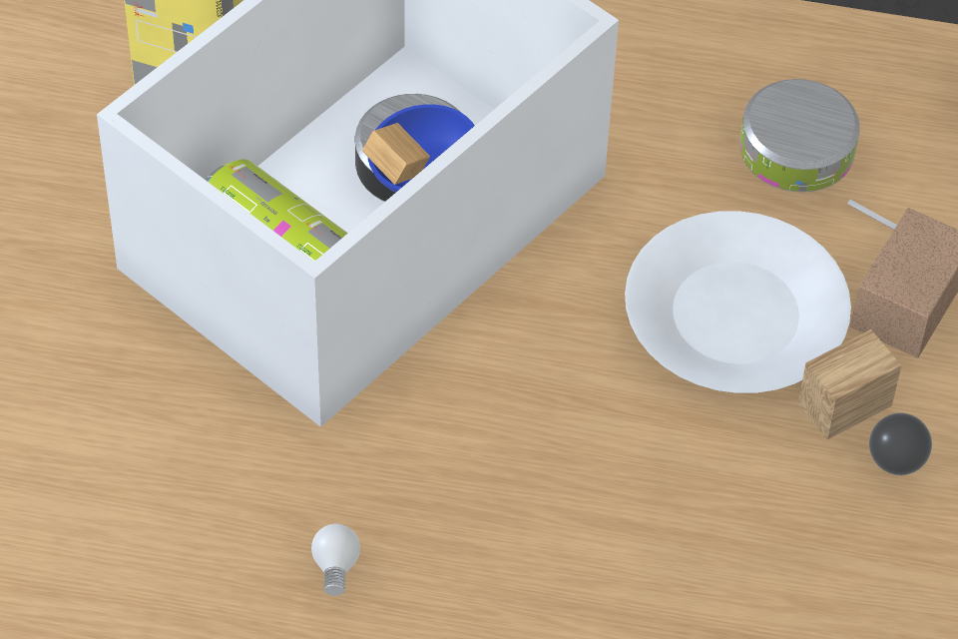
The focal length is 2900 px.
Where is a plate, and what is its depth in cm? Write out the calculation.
Location: (736, 301)
Edges: (625, 287), (849, 316)
Apparent span = sqrt((849 - 625)^2 + (316 - 287)^2) = 226 px
Real span ≈ 15.7 cm
Depth = focal length * real span / apparent span = 2900 * 15.7 / 226 = 201.5 cm
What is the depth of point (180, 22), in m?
2.038
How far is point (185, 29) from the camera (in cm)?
204.2
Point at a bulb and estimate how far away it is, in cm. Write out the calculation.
Location: (335, 555)
Edges: (312, 550), (351, 566)
Apparent span = sqrt((351 - 312)^2 + (566 - 550)^2) = 42 px
Real span ≈ 2.8 cm
Depth = focal length * real span / apparent span = 2900 * 2.8 / 42 = 193.3 cm
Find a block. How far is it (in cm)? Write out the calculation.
Location: (849, 383)
Edges: (802, 408), (896, 359)
Apparent span = sqrt((896 - 802)^2 + (408 - 359)^2) = 106 px
Real span ≈ 7.4 cm
Depth = focal length * real span / apparent span = 2900 * 7.4 / 106 = 202.5 cm
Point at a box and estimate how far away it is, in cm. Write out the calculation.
Location: (909, 284)
Edges: (878, 338), (946, 225)
Apparent span = sqrt((946 - 878)^2 + (338 - 225)^2) = 132 px
Real span ≈ 9.3 cm
Depth = focal length * real span / apparent span = 2900 * 9.3 / 132 = 204.3 cm
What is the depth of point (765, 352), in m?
2.027
